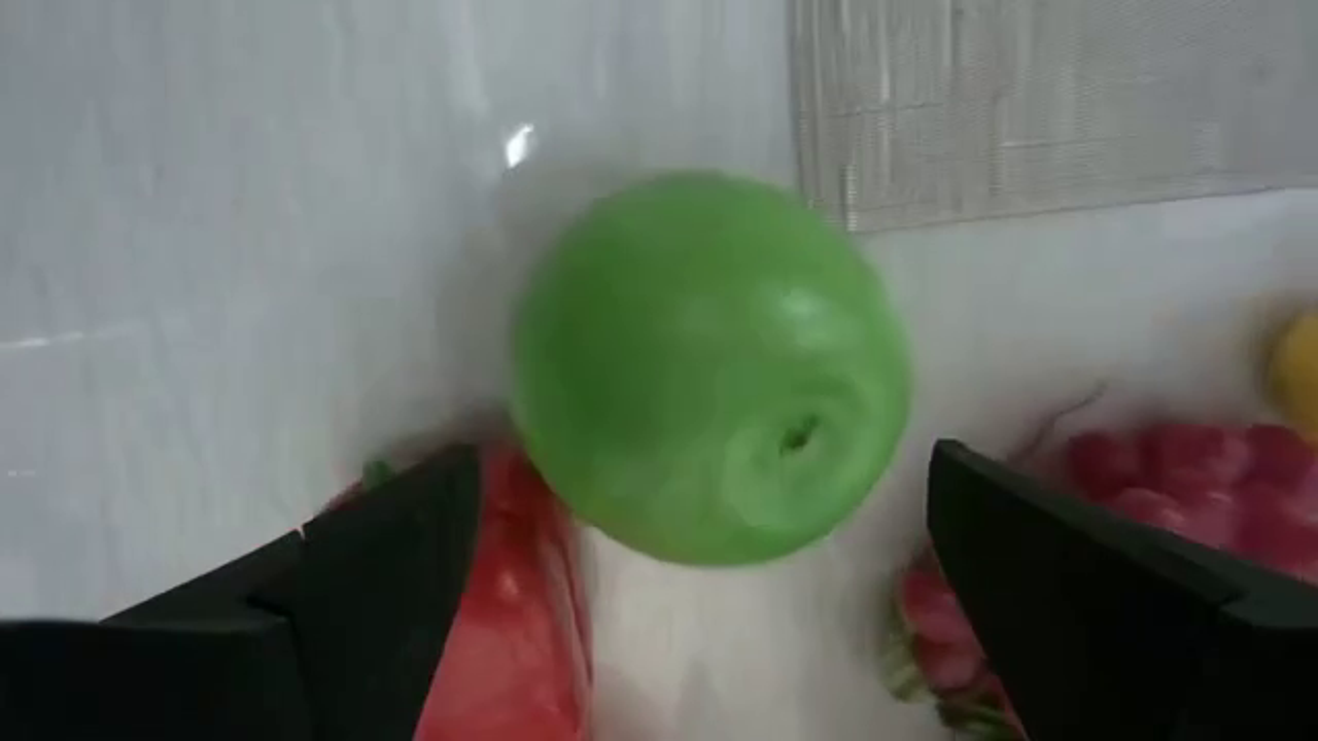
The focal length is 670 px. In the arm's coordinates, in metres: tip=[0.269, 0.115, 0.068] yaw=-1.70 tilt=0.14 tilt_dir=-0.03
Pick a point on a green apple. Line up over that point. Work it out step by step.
Green apple: pixel (711, 367)
Going straight down, the gripper lands at: (718, 477)
Offset right in the image ≈ -0.001 m
Offset up in the image ≈ 0.019 m
Image right, in the arm's axes = (cos(yaw), sin(yaw)) = (cos(-1.70), sin(-1.70)) = (-0.129, -0.992)
Image up, in the arm's axes = (-sin(yaw), cos(yaw)) = (0.992, -0.129)
Move = offset right * image right + offset up * image up = -0.001 * (-0.129, -0.992) + 0.019 * (0.992, -0.129) = (0.019, -0.001) m
New position = tip + move = (0.269, 0.115) + (0.019, -0.001) = (0.288, 0.114) m
Length of the move = sqrt(0.019^2 + (-0.001)^2) = 0.019 m
Lined up before the move (within 0.02 m)? 0.019 < 0.02, so yes
